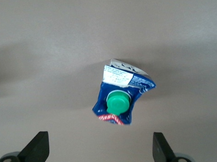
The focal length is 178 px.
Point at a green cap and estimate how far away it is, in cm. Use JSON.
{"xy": [117, 102], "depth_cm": 23.6}
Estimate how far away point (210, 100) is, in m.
0.419
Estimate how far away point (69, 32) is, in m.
0.404
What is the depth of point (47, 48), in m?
0.411
